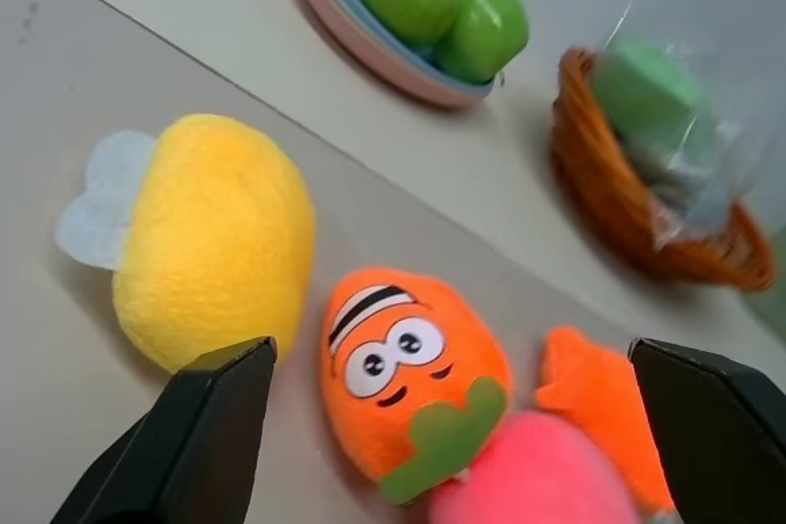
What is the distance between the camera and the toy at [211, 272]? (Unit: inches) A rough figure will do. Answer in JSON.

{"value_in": 6}

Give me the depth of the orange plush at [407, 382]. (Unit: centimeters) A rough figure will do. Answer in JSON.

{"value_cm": 17}

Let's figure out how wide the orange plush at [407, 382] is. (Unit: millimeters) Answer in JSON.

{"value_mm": 67}

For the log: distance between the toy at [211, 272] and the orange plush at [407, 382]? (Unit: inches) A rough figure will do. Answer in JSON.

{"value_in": 3}

